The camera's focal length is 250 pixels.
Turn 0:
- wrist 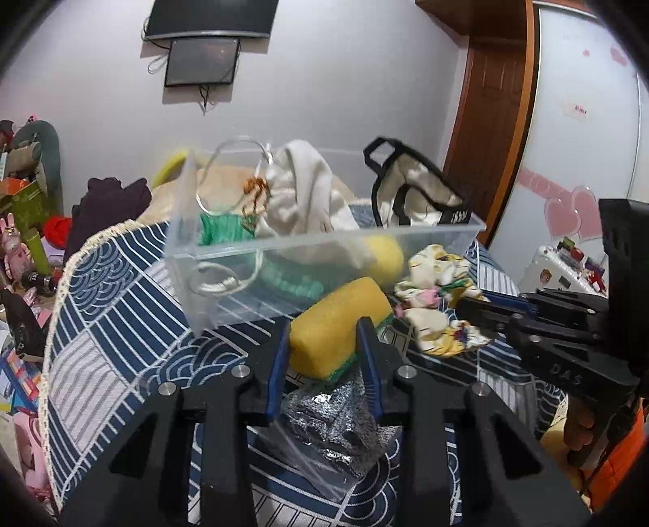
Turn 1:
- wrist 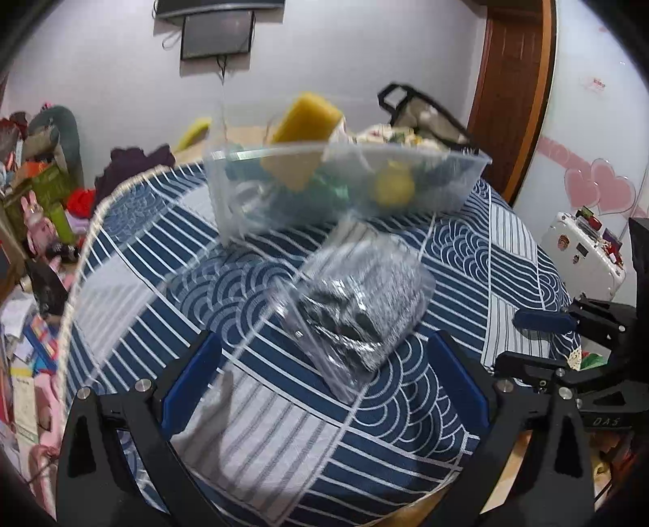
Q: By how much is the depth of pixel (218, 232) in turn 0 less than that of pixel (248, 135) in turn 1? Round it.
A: 3 inches
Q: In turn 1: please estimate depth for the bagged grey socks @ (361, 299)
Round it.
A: 5 inches
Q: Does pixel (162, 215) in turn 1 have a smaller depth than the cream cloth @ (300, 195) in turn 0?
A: nope
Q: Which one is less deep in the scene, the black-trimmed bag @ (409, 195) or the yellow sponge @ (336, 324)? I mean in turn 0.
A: the yellow sponge
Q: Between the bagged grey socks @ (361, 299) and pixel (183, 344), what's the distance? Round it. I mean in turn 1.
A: 4 inches
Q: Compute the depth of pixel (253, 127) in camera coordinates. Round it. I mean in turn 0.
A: 51 inches
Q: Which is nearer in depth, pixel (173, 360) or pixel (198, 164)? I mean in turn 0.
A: pixel (173, 360)
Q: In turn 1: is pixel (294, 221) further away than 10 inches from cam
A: nope
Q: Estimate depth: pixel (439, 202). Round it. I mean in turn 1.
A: 9 inches
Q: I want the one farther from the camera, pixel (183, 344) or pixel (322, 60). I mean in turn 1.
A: pixel (322, 60)
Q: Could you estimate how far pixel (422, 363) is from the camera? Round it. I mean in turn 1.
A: 6 inches
